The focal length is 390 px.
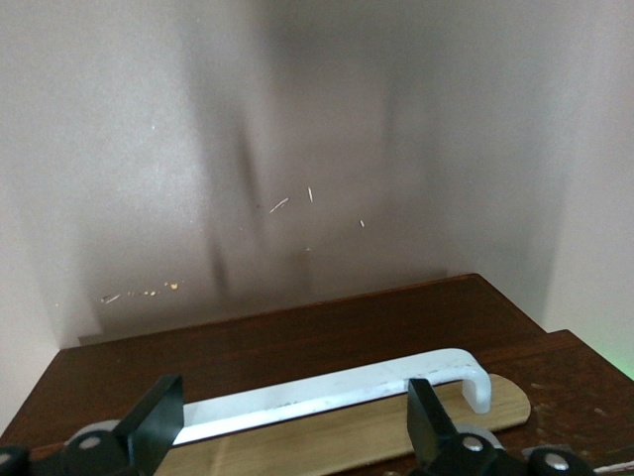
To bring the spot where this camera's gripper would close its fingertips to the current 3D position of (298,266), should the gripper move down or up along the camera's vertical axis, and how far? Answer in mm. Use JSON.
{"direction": "up", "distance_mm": 43}

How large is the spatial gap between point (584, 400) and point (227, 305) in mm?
240

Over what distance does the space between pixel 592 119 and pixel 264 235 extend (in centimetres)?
27.4

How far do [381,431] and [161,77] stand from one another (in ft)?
0.772

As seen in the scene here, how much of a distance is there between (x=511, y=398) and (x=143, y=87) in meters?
0.275

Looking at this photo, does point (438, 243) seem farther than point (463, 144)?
Yes

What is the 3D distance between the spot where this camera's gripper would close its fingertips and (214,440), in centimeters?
5.2

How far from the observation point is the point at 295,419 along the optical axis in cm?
18.7

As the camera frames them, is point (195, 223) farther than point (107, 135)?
Yes

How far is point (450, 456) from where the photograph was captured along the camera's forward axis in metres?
0.099

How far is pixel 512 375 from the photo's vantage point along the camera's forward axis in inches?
8.62

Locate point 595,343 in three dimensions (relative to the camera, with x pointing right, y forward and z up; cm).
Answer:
(29.4, 40.5, -10.8)

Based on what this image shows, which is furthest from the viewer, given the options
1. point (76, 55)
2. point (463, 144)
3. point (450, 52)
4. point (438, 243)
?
point (438, 243)

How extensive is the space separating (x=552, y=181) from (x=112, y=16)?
33.6 cm

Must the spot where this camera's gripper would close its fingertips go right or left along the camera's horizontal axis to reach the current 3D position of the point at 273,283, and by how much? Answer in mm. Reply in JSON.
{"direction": "left", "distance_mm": 26}

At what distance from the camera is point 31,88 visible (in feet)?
0.736

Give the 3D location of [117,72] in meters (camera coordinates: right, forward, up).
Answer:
(-0.122, 0.229, 0.102)

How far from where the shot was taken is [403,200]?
298 mm

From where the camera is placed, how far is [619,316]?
0.396m

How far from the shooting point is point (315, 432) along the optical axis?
18.1cm

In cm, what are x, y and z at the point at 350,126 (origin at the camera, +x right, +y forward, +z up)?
(2.1, 26.8, 8.1)

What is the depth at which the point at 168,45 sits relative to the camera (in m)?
0.229

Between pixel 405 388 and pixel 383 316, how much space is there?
11.3cm

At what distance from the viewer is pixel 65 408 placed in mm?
229

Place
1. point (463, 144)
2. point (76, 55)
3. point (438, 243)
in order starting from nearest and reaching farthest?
point (76, 55)
point (463, 144)
point (438, 243)

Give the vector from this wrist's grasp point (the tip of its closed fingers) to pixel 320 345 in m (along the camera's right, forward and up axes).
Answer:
(0.011, 0.098, -0.008)

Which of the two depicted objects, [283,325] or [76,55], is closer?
[76,55]
